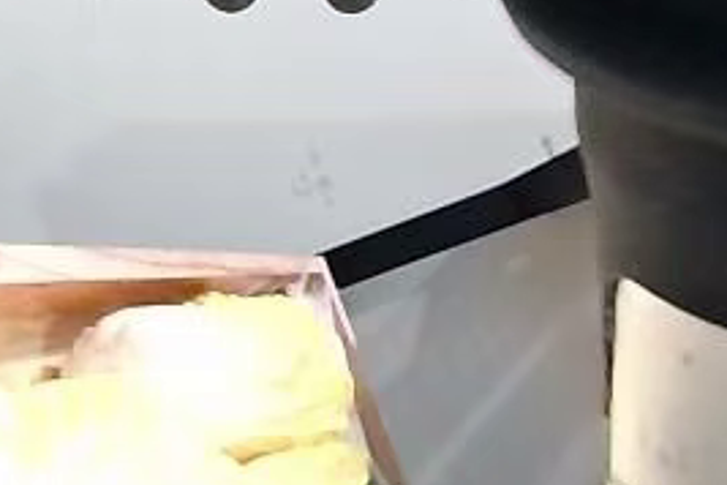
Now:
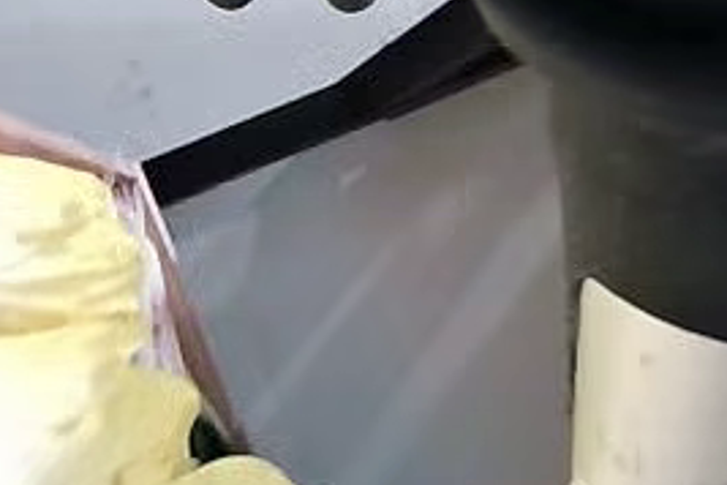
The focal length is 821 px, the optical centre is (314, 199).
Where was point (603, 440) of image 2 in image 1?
on the gripper
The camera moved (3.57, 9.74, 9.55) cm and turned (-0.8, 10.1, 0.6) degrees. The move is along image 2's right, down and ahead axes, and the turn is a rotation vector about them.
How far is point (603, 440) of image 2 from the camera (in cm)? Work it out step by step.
Match in image 1: it moves with the camera, so can't triangulate
Estimated depth ≈ 8.0 cm
